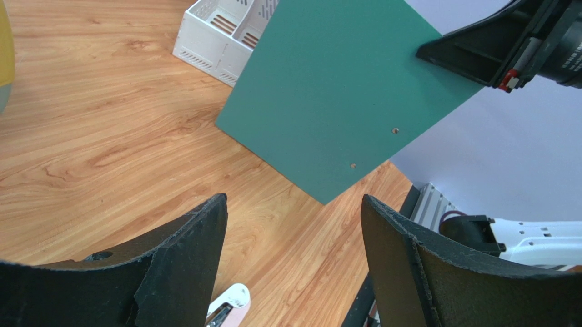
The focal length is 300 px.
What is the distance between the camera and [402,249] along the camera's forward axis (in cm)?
9.1

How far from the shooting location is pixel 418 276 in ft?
0.263

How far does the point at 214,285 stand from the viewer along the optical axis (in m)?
0.339

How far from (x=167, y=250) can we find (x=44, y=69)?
18.04 inches

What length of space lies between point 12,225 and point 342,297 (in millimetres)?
388

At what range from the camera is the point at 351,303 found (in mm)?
424

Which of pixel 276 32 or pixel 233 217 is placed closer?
pixel 276 32

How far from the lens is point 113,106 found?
0.412m

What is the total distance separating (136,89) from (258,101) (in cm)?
19.6

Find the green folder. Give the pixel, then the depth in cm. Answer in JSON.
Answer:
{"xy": [334, 95], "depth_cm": 37.4}

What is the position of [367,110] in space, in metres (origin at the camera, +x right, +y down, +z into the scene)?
(0.090, -0.071, 0.371)

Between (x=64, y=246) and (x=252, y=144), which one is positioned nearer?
(x=64, y=246)

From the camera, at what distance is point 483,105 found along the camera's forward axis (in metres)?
0.649

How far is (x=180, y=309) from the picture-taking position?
3.52 inches

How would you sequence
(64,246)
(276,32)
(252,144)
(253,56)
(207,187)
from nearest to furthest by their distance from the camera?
(64,246)
(276,32)
(253,56)
(207,187)
(252,144)

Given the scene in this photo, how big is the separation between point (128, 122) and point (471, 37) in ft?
1.398

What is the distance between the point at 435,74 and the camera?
1.031 ft

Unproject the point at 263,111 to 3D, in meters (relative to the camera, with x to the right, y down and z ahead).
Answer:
(-0.047, -0.080, 0.436)
